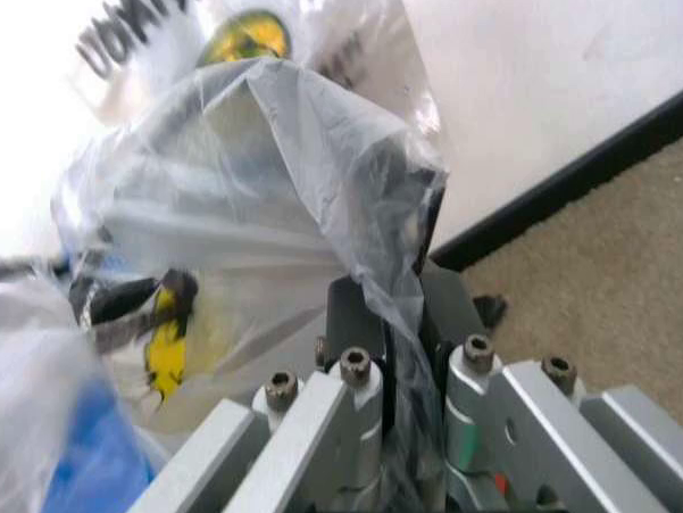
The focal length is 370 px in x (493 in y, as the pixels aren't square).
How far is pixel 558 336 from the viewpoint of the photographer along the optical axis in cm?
43.8

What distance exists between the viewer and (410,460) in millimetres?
101

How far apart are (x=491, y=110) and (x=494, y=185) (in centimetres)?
8.4

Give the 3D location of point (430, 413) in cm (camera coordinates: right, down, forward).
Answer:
(2.4, 3.2, 9.8)

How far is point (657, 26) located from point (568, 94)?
99mm

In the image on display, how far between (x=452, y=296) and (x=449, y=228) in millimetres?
435

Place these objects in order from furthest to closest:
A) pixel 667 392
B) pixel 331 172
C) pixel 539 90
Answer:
1. pixel 539 90
2. pixel 667 392
3. pixel 331 172

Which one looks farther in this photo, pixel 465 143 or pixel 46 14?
pixel 465 143

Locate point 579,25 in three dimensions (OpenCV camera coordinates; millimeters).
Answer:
(264, -192, 403)

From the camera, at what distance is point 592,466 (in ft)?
0.190

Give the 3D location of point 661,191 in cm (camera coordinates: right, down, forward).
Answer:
(40.4, -6.1, 45.3)

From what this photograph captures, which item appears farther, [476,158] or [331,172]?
[476,158]

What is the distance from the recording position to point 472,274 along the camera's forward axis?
543mm

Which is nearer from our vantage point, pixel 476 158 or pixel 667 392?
pixel 667 392

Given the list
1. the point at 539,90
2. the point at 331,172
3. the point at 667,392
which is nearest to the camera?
the point at 331,172

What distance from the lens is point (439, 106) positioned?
435 mm

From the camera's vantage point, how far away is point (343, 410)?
0.077 meters

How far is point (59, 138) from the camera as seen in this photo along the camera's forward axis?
0.421m

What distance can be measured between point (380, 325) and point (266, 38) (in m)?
0.312

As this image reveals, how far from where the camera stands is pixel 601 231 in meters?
0.470

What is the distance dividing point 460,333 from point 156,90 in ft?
1.237

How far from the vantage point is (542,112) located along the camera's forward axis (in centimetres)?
45.0

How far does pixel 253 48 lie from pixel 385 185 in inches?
11.54
